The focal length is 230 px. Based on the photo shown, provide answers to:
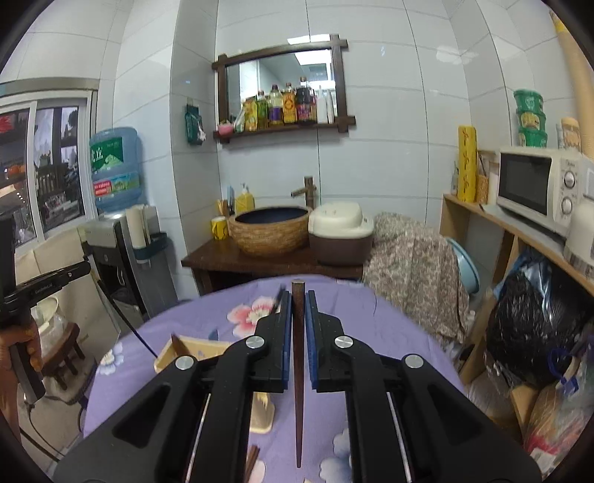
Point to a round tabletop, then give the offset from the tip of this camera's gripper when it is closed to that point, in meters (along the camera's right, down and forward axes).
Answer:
(371, 327), offset (0.172, 0.169, 0.358)

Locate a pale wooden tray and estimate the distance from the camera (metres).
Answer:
[201, 349], 0.286 metres

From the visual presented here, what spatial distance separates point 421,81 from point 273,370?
137.7 centimetres

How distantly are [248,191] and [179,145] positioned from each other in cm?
47.4

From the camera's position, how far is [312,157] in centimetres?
115.3

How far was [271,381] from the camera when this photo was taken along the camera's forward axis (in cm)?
6.3

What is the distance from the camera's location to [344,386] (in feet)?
0.213

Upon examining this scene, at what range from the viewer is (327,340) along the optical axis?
0.276ft

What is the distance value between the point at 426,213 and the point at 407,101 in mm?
624

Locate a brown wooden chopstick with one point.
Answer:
[298, 390]

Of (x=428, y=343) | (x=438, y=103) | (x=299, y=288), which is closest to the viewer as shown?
(x=299, y=288)

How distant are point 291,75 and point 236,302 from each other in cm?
115.6

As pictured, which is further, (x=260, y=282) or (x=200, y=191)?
(x=200, y=191)

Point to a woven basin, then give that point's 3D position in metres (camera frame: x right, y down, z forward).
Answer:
(269, 230), at (-0.107, -0.034, 0.863)

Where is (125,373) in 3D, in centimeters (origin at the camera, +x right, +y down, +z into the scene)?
(-39.3, 30.5, 34.0)

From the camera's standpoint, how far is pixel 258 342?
3.05 inches

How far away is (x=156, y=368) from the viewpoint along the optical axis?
227 mm

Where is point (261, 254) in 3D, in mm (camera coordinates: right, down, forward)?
(-149, 61, 930)

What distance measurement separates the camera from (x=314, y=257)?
91.0 cm

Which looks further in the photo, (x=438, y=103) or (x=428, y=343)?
(x=438, y=103)

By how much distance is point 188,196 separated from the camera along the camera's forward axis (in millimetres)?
1019
